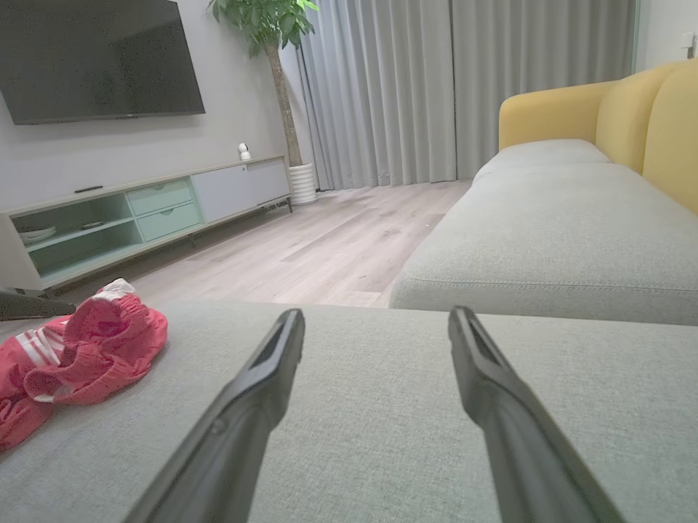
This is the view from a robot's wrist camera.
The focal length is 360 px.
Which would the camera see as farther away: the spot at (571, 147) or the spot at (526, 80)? the spot at (526, 80)
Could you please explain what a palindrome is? A palindrome is a word or phrase that reads the same forwards and backwards, such as "level".
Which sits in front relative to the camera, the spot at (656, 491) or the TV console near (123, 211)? the spot at (656, 491)
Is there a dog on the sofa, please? No, there isn't one.
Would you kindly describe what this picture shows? A gripper is held over a grey cushioned seat with a crumpled red garment on it, in a living room with a yellow and grey sofa, a wall-mounted television, a low cabinet and a potted plant.
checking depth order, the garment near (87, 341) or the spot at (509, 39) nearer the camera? the garment near (87, 341)
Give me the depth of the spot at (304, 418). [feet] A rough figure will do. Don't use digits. one foot
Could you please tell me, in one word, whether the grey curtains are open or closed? Closed
